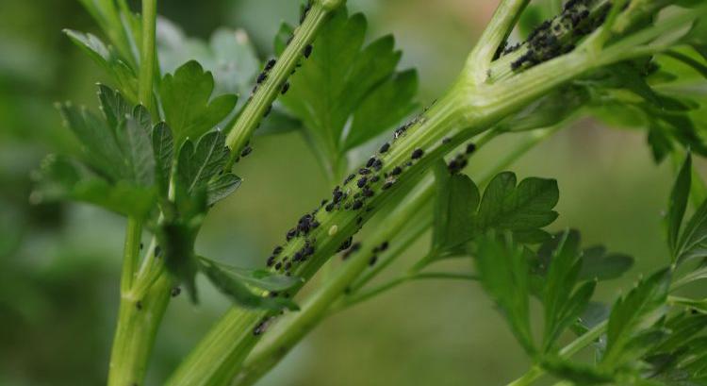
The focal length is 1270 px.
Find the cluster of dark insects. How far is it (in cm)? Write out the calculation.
Location: (346, 201)
Endpoints: (278, 271), (421, 118)
Span in pixels = sqrt((421 - 278)**2 + (271 - 118)**2) = 209 px
Physical span ~ 3.6 cm
Distance = focal length * physical span / span in pixels = 1270 * 3.6 / 209 = 21.9 cm
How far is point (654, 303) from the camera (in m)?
0.203
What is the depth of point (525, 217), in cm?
22.1
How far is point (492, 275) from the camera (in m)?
0.195
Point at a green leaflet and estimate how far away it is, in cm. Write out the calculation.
Location: (347, 88)
Endpoints: (334, 173), (360, 14)
Span in pixels = sqrt((360 - 334)**2 + (173 - 14)**2) = 161 px
Physical span ~ 3.2 cm
Distance = focal length * physical span / span in pixels = 1270 * 3.2 / 161 = 25.2 cm
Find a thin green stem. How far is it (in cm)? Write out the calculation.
Location: (401, 281)
Endpoints: (337, 306), (478, 277)
Span in pixels = sqrt((478 - 337)**2 + (306 - 277)**2) = 144 px
Physical span ~ 2.8 cm
Distance = focal length * physical span / span in pixels = 1270 * 2.8 / 144 = 24.7 cm
